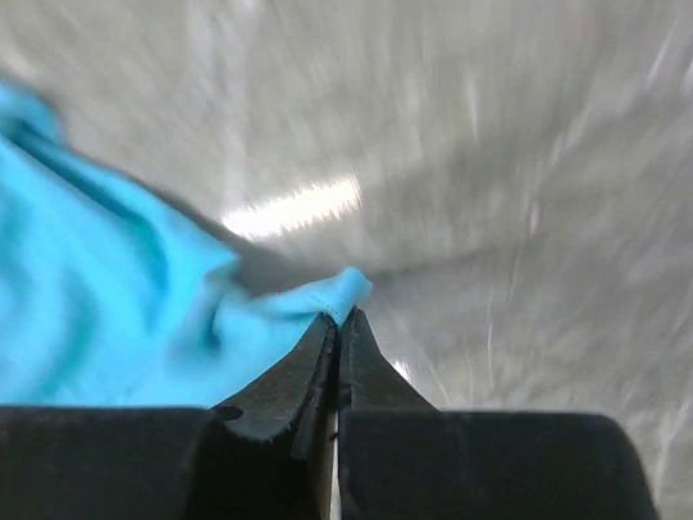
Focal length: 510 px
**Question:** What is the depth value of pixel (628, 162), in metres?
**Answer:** 0.222 metres.

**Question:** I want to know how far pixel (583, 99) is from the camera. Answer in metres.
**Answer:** 0.224 metres.

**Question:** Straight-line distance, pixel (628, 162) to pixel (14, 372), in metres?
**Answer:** 0.355 metres.

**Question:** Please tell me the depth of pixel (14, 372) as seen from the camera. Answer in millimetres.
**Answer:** 305 millimetres.

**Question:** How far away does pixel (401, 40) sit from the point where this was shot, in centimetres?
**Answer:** 24.2 centimetres.

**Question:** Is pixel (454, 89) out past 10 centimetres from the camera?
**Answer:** Yes.

